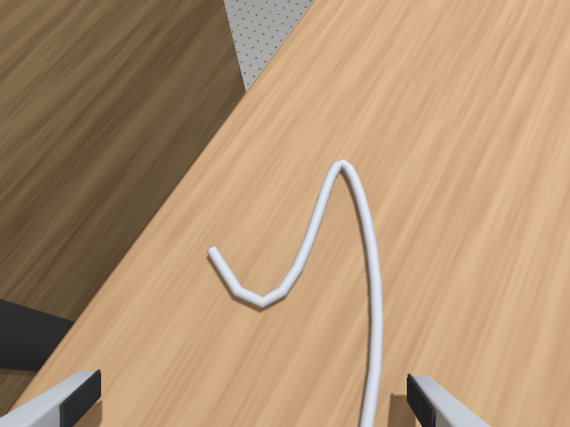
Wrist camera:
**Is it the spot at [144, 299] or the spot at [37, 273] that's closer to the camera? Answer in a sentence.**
Between the spot at [144, 299] and the spot at [37, 273], the one more in the foreground is the spot at [144, 299].

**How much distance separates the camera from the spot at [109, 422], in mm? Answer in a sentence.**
The camera sees the spot at [109, 422] at a depth of 145 mm.

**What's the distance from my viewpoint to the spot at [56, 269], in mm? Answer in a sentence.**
The spot at [56, 269] is at a depth of 468 mm.

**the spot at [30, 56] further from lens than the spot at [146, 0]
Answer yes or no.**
No

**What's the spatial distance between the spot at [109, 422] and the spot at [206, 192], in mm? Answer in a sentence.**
The straight-line distance between the spot at [109, 422] and the spot at [206, 192] is 96 mm.

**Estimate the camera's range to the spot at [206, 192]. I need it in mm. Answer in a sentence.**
The spot at [206, 192] appears at a camera distance of 181 mm.

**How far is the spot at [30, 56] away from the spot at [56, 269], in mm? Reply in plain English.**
Straight-line distance, the spot at [30, 56] to the spot at [56, 269]: 244 mm.

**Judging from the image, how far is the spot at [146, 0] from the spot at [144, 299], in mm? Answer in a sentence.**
The spot at [146, 0] and the spot at [144, 299] sit about 368 mm from each other.

